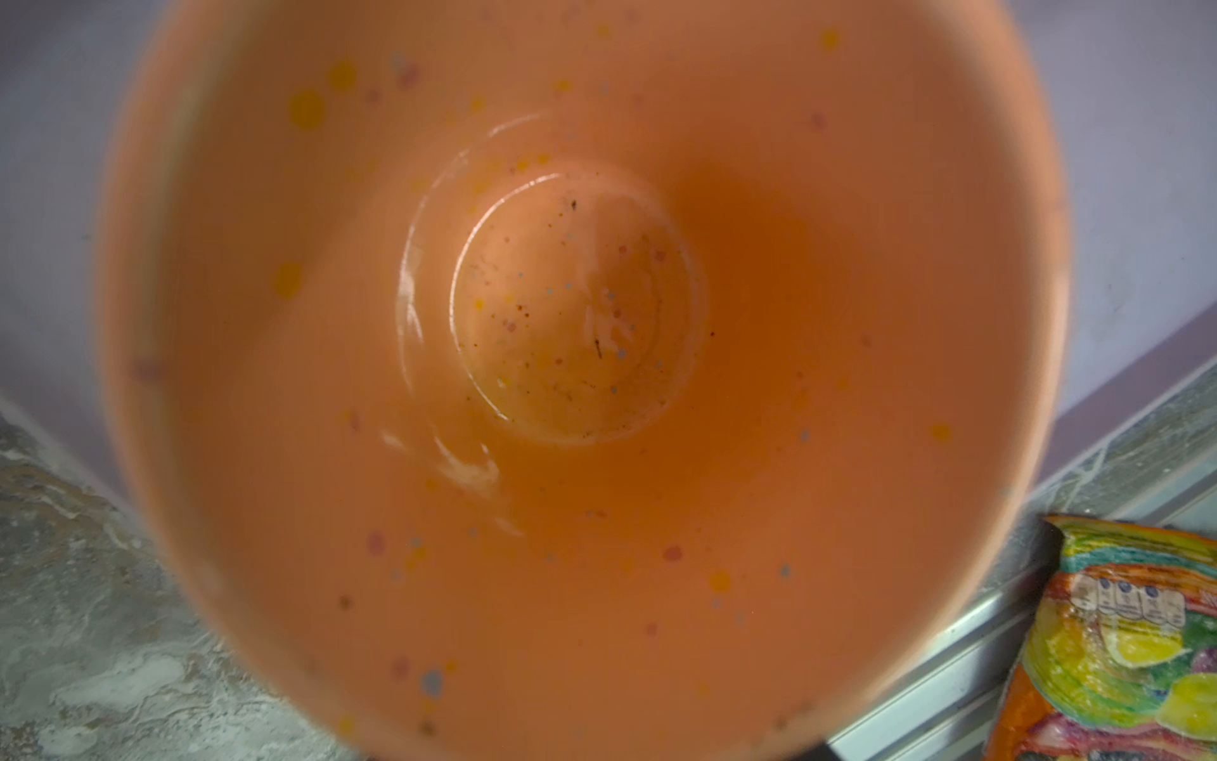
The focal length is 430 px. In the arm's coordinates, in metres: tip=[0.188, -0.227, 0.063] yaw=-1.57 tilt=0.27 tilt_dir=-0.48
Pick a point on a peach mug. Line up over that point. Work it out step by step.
Peach mug: at (585, 299)
Spot straight below the gripper: (584, 495)
Gap right in the picture ≈ 0.000 m
Gap up in the picture ≈ 0.063 m
Picture right, in the arm's axes = (cos(yaw), sin(yaw)) = (cos(-1.57), sin(-1.57)) = (0.001, -1.000)
Picture up, in the arm's axes = (-sin(yaw), cos(yaw)) = (1.000, 0.001)
Move = gap right · picture right + gap up · picture up = 0.000 · (0.001, -1.000) + 0.063 · (1.000, 0.001) = (0.063, 0.000) m
Target = tip + move = (0.188, -0.227) + (0.063, 0.000) = (0.251, -0.227) m
Distance to move = √(0.063² + 0.000²) = 0.063 m
Lined up before moving (within 0.02 m)? 0.063 ≥ 0.02, so no
